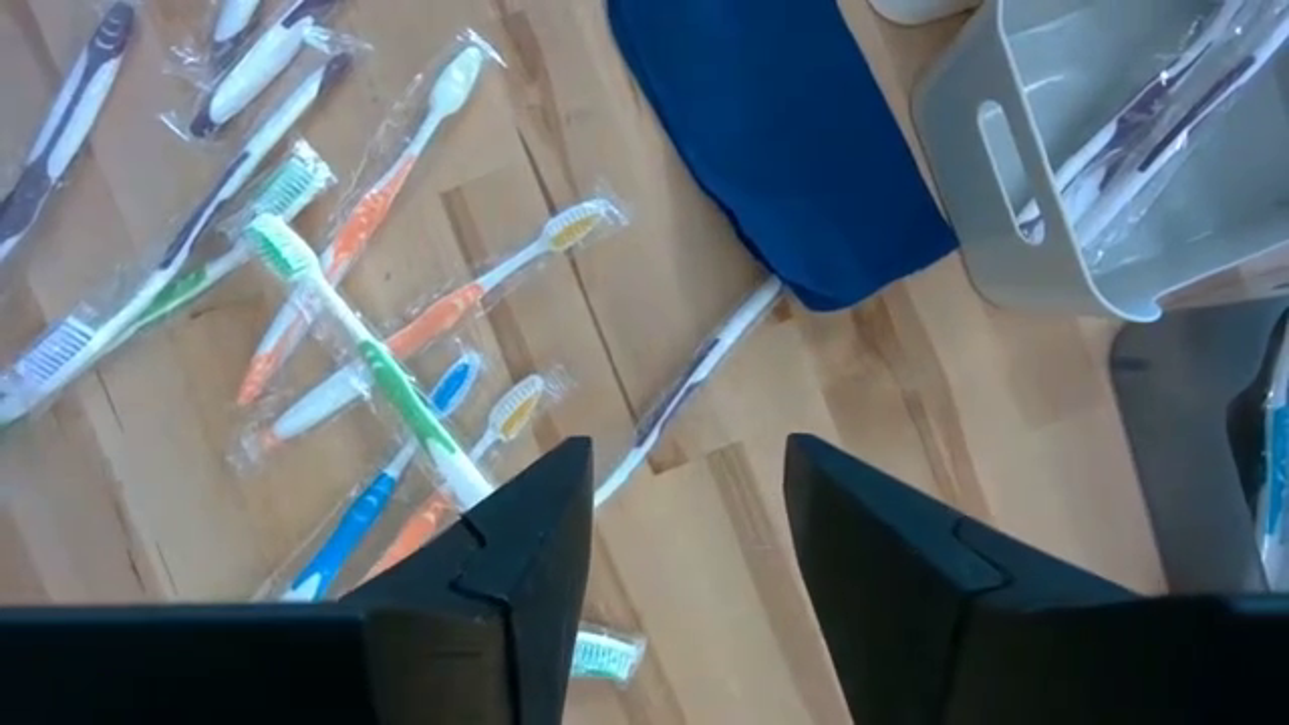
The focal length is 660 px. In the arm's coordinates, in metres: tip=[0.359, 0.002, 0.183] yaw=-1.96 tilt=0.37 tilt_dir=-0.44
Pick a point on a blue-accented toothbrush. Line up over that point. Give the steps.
Blue-accented toothbrush: at (450, 393)
Spot straight below the gripper: (657, 400)
Error right in the image ≈ -0.091 m
Error up in the image ≈ 0.004 m
Image right, in the arm's axes = (cos(yaw), sin(yaw)) = (cos(-1.96), sin(-1.96)) = (-0.379, -0.925)
Image up, in the arm's axes = (-sin(yaw), cos(yaw)) = (0.925, -0.379)
Move = error right · image right + error up · image up = -0.091 · (-0.379, -0.925) + 0.004 · (0.925, -0.379) = (0.038, 0.083) m
Target = tip + move = (0.359, 0.002) + (0.038, 0.083) = (0.397, 0.085) m
Distance to move = √(0.038² + 0.083²) = 0.091 m
Lined up before the move (within 0.02 m)? 0.091 ≥ 0.02, so no
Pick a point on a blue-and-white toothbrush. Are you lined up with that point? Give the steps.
Blue-and-white toothbrush: at (87, 87)
Spot straight below the gripper: (657, 400)
Error right in the image ≈ -0.247 m
Error up in the image ≈ 0.135 m
Image right, in the arm's axes = (cos(yaw), sin(yaw)) = (cos(-1.96), sin(-1.96)) = (-0.379, -0.925)
Image up, in the arm's axes = (-sin(yaw), cos(yaw)) = (0.925, -0.379)
Move = error right · image right + error up · image up = -0.247 · (-0.379, -0.925) + 0.135 · (0.925, -0.379) = (0.218, 0.177) m
Target = tip + move = (0.359, 0.002) + (0.218, 0.177) = (0.577, 0.179) m
Distance to move = √(0.218² + 0.177²) = 0.281 m
Lined up (within 0.02 m)? 0.281 ≥ 0.02, so no
